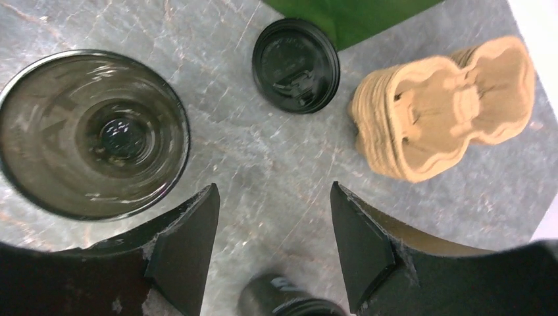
I need to move sideways to line up with the lidless cup at pixel [92, 135], and the move is 13.7 cm left.
Relative to my fingers, the loose black lid at pixel [296, 64] is on my right.
Seen from the camera, the loose black lid at pixel [296, 64] lies at a depth of 28.3 cm.
Along the tool axis, the lidless cup at pixel [92, 135] sits beyond the tool tip by 6.6 cm.
